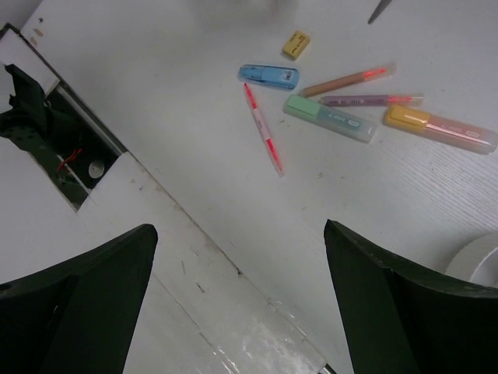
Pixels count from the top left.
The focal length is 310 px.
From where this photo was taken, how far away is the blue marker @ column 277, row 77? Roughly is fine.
~41 centimetres
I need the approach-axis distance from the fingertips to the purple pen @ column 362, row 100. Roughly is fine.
~24 centimetres
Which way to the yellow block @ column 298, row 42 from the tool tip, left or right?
right
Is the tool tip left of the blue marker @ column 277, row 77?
yes
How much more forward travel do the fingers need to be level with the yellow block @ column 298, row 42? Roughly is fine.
~33 centimetres
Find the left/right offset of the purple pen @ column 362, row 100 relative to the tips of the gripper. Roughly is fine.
right: 14 centimetres
